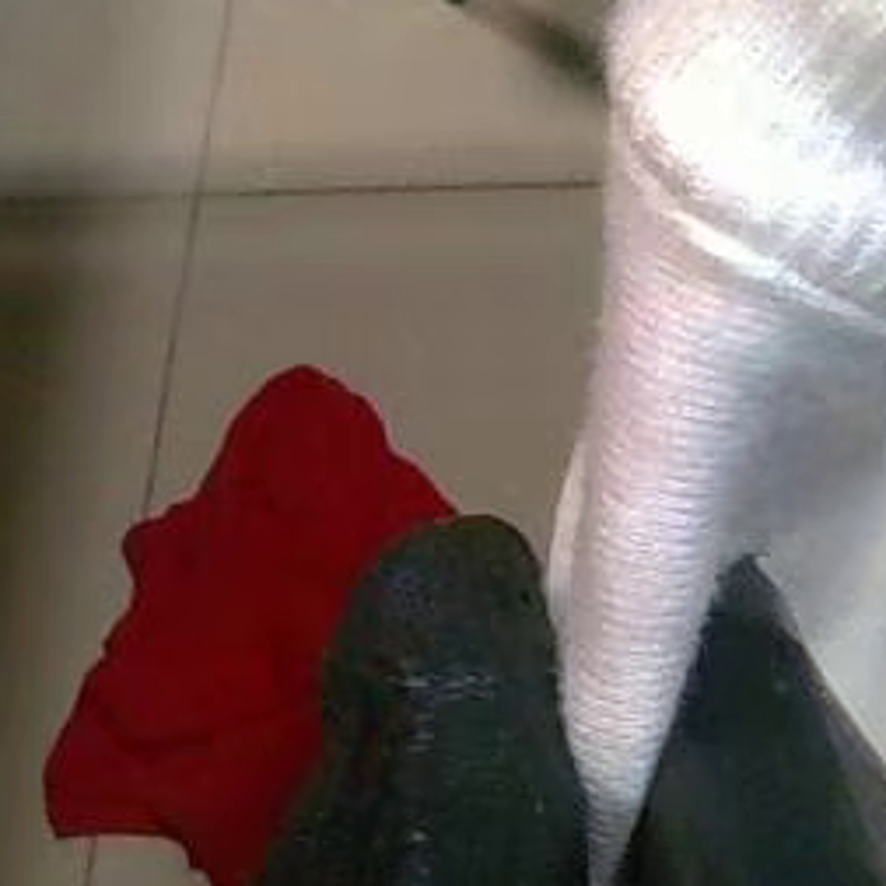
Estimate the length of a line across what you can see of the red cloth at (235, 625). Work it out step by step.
Actual span ≈ 31.5 cm
Edge pixels: (128, 830), (356, 396)
Span in pixels = sqrt((356 - 128)^2 + (830 - 396)^2) = 490 px
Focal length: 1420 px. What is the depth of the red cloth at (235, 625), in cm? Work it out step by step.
Depth = focal length * actual span / span in pixels = 1420 * 31.5 / 490 = 91.3 cm
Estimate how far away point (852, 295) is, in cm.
6.1
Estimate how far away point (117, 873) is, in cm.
87.4
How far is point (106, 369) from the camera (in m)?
1.001
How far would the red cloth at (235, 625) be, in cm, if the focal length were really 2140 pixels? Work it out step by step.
Depth = focal length * actual span / span in pixels = 2140 * 31.5 / 490 = 137.6 cm
